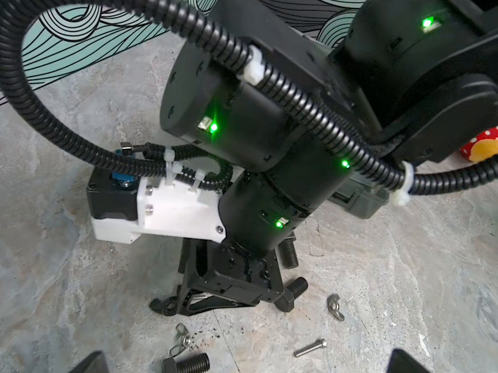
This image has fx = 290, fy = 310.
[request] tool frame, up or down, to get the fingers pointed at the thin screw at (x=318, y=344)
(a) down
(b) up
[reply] (a)
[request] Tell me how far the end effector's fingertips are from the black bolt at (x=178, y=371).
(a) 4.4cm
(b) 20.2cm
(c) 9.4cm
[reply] (b)
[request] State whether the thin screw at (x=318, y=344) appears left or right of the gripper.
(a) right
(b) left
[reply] (a)
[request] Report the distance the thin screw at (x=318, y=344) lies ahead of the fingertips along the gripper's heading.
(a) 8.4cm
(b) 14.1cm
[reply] (b)
